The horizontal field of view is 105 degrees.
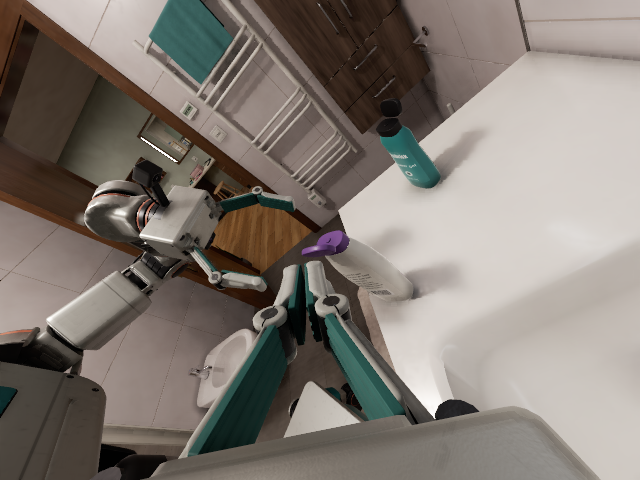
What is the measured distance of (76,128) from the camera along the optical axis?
4022 millimetres

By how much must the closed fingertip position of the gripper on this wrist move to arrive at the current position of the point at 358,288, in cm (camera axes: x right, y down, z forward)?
(25.9, 28.1, 143.4)

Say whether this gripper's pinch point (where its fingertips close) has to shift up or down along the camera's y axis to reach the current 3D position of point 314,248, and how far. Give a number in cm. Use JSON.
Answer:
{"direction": "up", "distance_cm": 2.3}

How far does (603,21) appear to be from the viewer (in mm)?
347

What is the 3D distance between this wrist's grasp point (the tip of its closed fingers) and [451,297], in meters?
0.278

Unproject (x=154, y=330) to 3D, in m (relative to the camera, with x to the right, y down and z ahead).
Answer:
(-1.069, 0.584, 1.600)

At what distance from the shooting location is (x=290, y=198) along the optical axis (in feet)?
1.244

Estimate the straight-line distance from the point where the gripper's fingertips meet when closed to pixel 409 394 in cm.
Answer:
10.2

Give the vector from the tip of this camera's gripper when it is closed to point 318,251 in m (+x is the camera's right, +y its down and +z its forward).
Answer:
(0.008, -0.019, 0.122)

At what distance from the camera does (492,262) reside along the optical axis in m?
0.343

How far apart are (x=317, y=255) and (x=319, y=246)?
2.8 centimetres

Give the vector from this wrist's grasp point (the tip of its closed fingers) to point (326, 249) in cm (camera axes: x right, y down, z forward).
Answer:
(1.7, -2.2, 11.8)

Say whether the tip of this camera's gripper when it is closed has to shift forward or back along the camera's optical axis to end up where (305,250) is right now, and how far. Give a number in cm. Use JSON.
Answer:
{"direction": "forward", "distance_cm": 13.4}

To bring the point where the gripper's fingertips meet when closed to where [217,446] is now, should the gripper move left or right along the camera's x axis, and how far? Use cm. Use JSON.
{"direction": "left", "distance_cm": 1.9}

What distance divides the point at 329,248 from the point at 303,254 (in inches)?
1.49

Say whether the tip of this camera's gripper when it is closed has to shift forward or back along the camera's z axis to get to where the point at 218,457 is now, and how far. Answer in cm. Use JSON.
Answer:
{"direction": "back", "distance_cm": 11.8}

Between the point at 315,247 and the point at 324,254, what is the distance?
22mm

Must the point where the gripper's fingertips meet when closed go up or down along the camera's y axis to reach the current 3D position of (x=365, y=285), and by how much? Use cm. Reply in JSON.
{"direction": "down", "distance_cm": 3.6}

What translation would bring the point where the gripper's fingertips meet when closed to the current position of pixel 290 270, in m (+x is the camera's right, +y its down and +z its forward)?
(-0.011, -0.012, 0.000)

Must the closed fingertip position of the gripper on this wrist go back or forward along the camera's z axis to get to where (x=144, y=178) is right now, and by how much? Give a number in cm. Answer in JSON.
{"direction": "forward", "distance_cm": 14.4}
